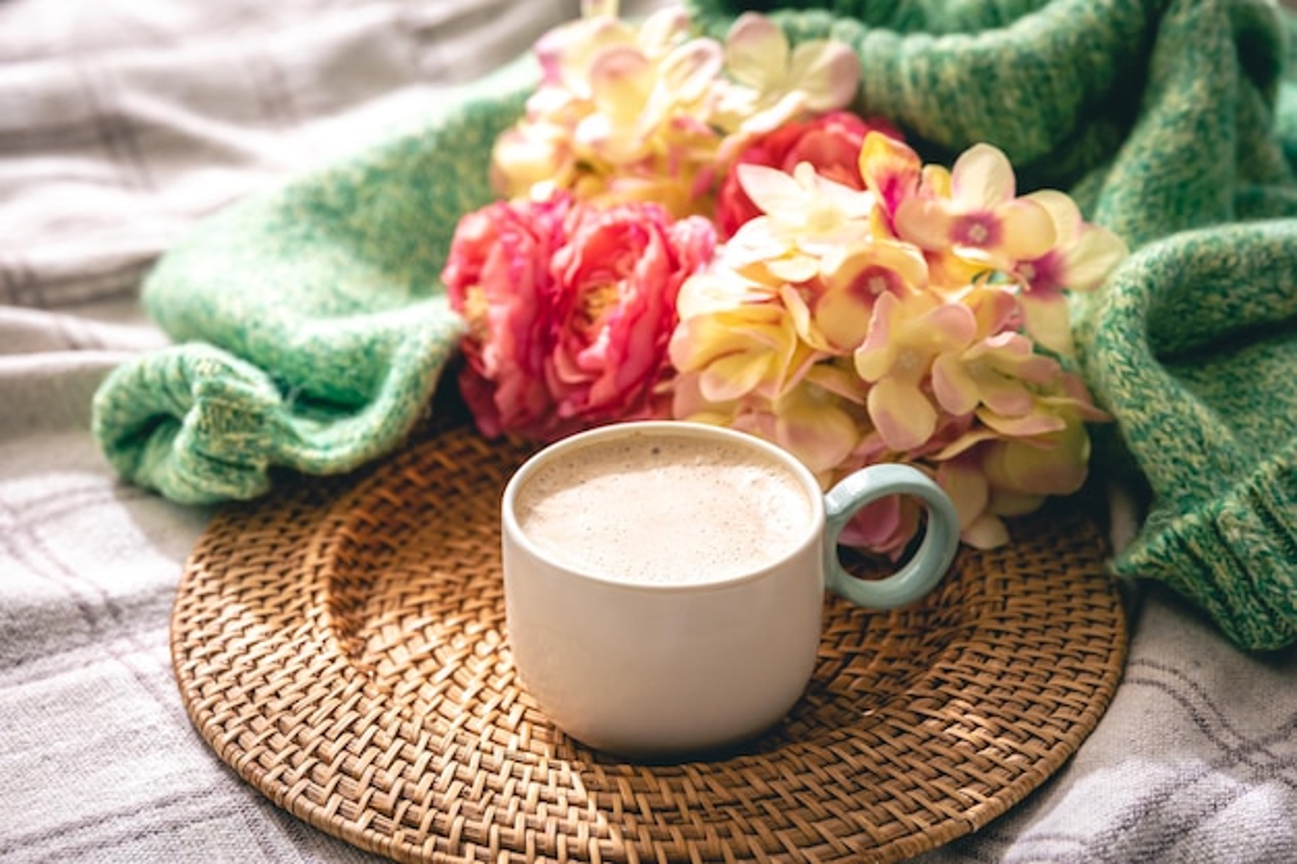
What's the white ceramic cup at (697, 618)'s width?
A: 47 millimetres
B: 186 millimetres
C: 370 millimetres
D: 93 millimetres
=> D
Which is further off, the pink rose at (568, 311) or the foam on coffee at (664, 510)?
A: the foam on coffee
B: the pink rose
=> B
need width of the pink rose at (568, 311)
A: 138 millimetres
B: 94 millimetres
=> B
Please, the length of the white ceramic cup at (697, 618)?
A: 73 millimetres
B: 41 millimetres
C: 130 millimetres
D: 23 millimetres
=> C
